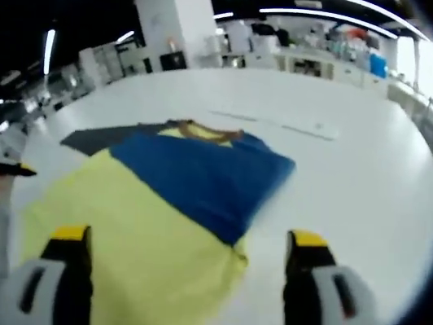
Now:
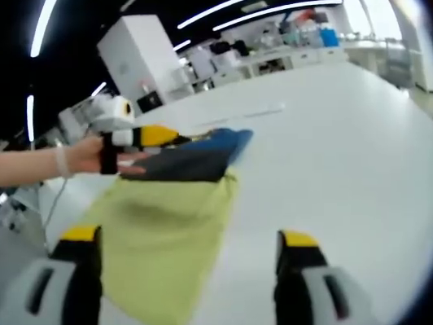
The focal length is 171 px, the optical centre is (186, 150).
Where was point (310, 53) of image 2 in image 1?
[353, 72]
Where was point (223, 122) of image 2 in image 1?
[249, 122]
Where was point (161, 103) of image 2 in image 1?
[185, 66]
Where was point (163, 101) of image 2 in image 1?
[187, 64]
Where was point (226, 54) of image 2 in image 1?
[267, 38]
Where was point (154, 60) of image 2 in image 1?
[189, 21]
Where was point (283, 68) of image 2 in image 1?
[319, 73]
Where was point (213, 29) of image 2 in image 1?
[260, 10]
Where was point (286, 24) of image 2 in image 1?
[334, 32]
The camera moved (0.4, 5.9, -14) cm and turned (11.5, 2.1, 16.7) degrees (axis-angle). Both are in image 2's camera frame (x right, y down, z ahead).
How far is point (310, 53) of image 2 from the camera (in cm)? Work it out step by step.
Match in image 1: (353, 72)
Lens distortion: too large to triangulate
Depth by eye ≈ 144.1 cm
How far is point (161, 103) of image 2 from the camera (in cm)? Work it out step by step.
Match in image 1: (185, 66)
Lens distortion: too large to triangulate
Depth by eye ≈ 289.5 cm
